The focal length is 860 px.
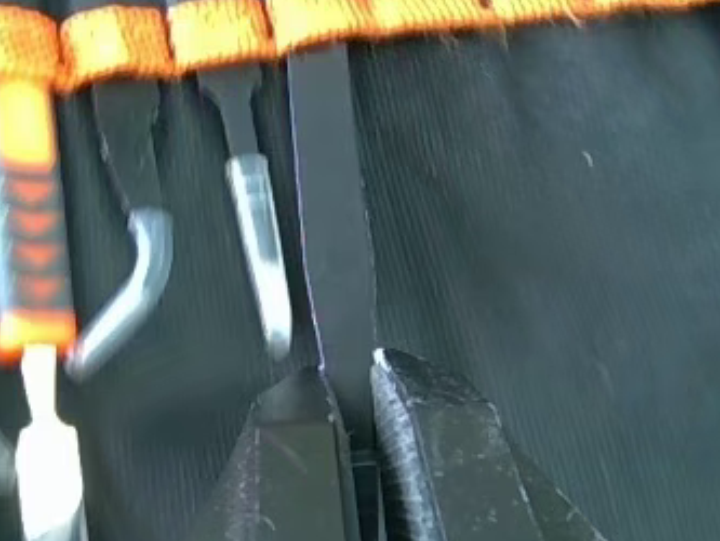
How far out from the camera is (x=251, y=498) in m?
0.070

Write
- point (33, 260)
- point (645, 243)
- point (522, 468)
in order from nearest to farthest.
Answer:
point (522, 468) < point (33, 260) < point (645, 243)

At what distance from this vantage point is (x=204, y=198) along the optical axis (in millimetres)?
111

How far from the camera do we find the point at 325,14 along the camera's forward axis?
12.0 cm

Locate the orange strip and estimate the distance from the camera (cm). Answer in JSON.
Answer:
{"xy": [316, 14], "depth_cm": 12.0}

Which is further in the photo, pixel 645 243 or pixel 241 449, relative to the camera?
pixel 645 243

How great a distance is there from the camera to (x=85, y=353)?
0.100 meters

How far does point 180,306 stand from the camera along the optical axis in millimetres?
104

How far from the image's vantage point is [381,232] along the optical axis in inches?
4.58

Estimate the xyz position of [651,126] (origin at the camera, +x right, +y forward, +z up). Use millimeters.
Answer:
(43, 132, 21)

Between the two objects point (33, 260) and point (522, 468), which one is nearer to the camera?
point (522, 468)

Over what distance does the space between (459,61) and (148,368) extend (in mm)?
64

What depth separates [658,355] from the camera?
4.69 inches

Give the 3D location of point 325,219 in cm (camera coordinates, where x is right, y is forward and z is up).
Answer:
(-0.5, 11.2, 0.7)

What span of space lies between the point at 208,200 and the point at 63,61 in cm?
2.7

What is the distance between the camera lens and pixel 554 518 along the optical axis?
6.8 centimetres

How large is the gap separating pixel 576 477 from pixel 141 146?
0.233 feet

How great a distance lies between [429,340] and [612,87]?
0.050m
